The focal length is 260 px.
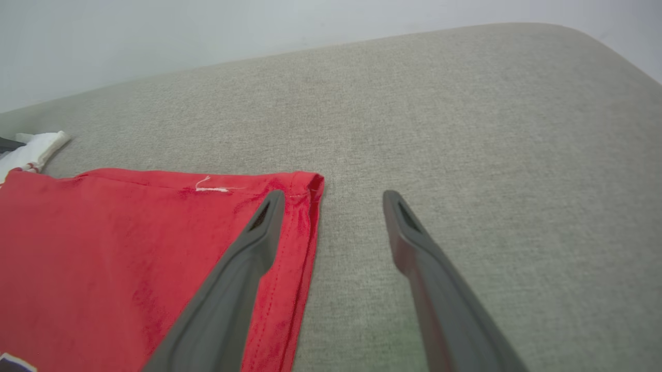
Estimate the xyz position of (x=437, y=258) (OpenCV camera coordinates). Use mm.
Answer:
(32, 23, 76)

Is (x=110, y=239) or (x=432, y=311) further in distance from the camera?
(x=110, y=239)

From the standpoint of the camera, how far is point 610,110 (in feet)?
0.62

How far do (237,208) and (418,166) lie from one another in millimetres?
126

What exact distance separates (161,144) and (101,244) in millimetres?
98

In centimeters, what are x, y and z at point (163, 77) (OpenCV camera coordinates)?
(-23.2, -14.8, 34.8)

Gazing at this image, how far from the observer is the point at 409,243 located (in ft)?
0.27

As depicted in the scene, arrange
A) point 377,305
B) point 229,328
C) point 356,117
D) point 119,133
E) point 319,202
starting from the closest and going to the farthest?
1. point 229,328
2. point 377,305
3. point 319,202
4. point 356,117
5. point 119,133

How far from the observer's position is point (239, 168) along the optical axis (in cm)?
19.5

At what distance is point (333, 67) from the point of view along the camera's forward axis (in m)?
0.28

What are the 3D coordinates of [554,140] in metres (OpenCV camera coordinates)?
(0.161, -0.031, 0.177)

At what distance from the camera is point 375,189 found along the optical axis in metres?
0.17

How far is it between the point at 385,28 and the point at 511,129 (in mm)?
364

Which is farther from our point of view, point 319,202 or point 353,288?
point 319,202

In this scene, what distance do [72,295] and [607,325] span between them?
0.30 meters

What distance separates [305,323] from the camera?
0.427ft

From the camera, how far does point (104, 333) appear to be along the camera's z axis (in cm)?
13.8

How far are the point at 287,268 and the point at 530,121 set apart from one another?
0.21 m

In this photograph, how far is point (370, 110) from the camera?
21.8cm

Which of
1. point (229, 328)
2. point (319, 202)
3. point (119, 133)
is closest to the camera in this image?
point (229, 328)

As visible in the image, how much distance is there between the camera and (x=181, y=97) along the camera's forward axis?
11.14 inches

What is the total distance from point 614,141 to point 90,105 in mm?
541

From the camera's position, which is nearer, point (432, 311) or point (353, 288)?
point (432, 311)
